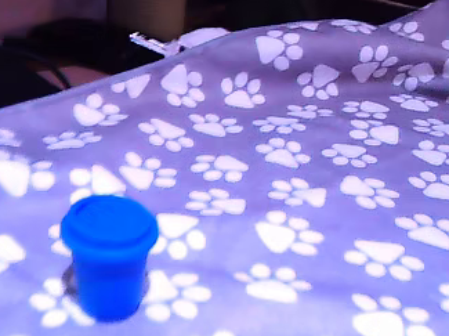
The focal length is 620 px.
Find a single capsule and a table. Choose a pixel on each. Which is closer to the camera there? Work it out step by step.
Single capsule: at (109, 256), depth ≈ 21.8 cm
Table: at (435, 181), depth ≈ 35.6 cm
Depths: 21.8 < 35.6
Answer: single capsule
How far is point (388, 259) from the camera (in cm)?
28.9
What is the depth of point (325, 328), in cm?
24.6
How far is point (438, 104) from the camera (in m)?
0.454
